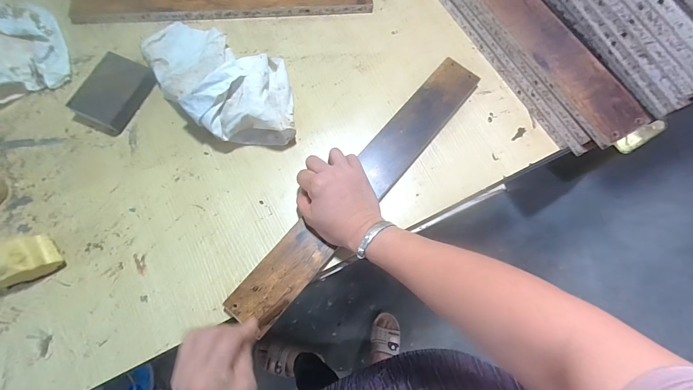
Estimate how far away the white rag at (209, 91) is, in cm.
44.1
